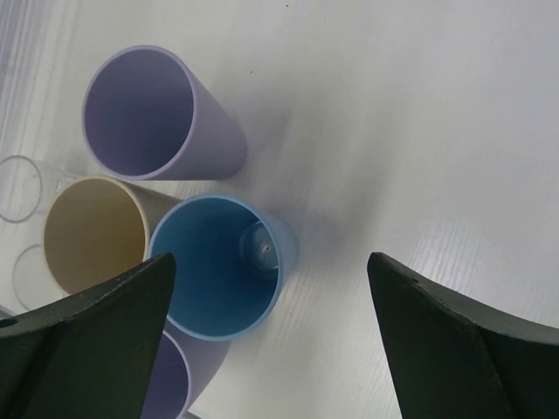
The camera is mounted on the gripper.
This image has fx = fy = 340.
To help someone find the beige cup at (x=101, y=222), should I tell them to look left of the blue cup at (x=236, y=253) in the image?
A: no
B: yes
B
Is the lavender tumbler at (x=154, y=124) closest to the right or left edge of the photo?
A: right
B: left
B
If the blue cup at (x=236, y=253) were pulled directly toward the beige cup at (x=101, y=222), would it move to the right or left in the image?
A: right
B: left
B
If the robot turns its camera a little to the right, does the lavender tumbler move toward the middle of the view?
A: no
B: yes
A
